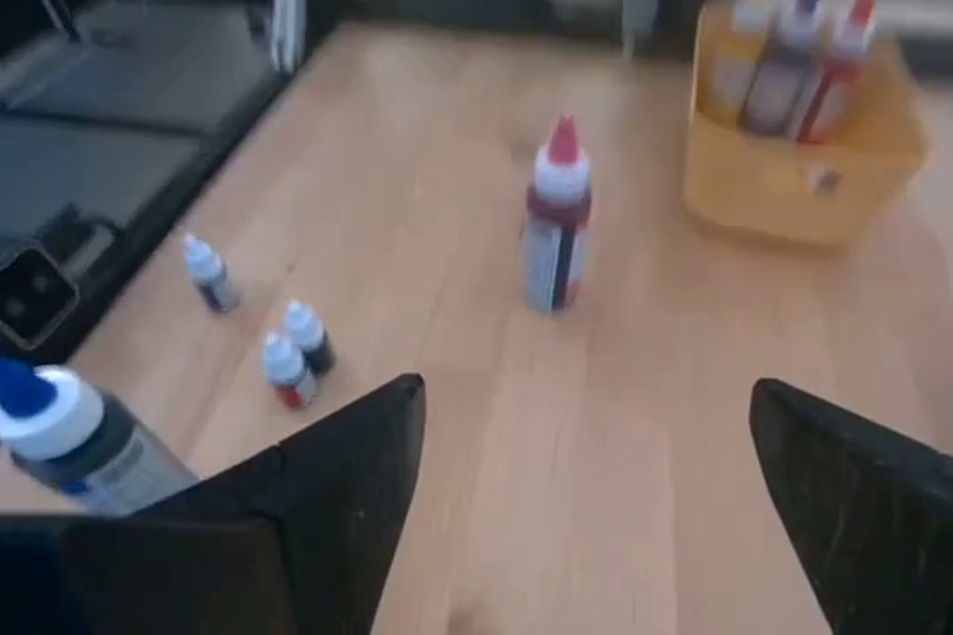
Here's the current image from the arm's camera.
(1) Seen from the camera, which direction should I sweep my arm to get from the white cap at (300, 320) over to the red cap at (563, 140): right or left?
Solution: right
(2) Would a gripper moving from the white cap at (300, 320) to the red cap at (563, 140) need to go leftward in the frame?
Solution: no
